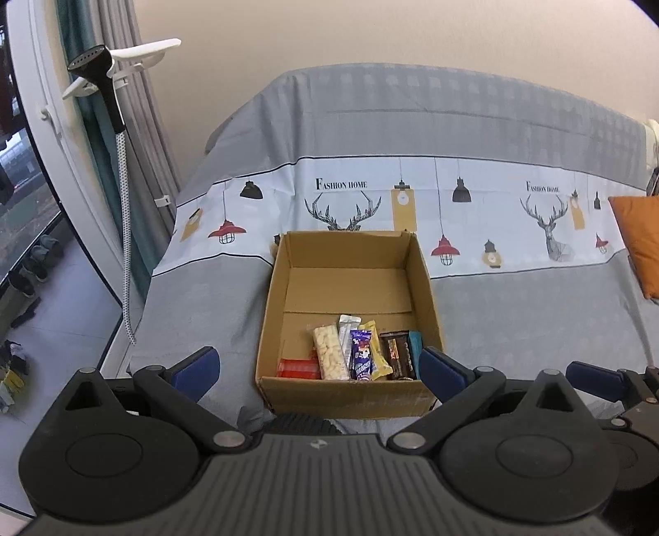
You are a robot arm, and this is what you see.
Next: the red packet seen at column 299, row 368 or the surface at column 460, row 416, which is closer to the camera? Answer: the surface at column 460, row 416
Looking at this photo, what's the depth of the purple packet seen at column 361, row 359? Answer: 514 millimetres
Give me the range from the camera to the open cardboard box seen at column 424, row 285. Answer: 556 millimetres
Need depth of the surface at column 183, row 470 from the camera. Answer: 47 millimetres
I want to know how far the open cardboard box seen at column 424, row 285 is from the silver packet seen at column 345, row 336. Answer: 177 millimetres
